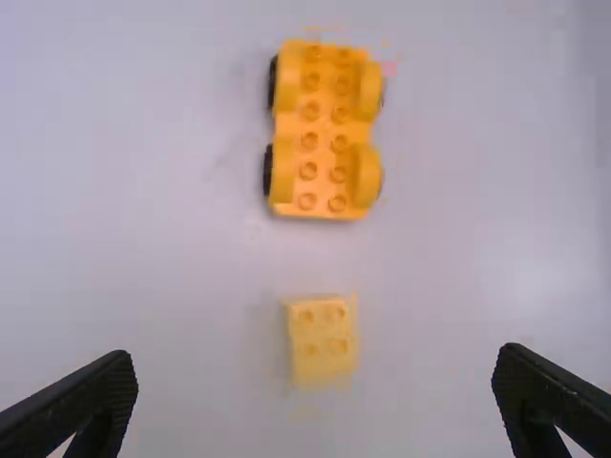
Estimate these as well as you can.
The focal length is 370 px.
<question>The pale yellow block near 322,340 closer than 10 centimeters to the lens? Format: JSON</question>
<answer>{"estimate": false}</answer>
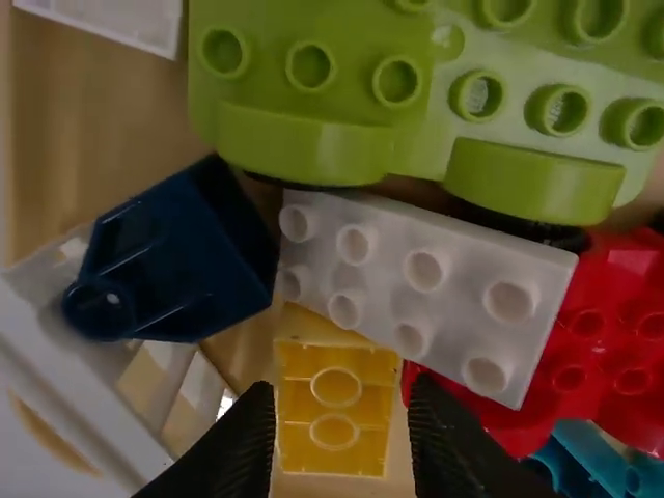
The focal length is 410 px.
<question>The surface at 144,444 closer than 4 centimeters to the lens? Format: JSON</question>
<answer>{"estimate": false}</answer>
